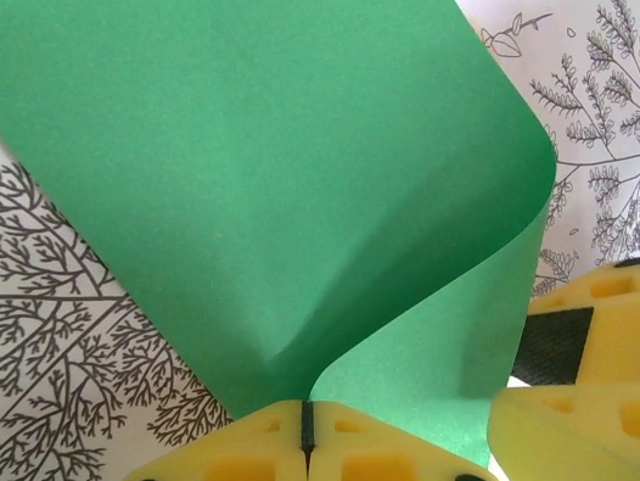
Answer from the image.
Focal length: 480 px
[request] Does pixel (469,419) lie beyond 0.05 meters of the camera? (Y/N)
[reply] Y
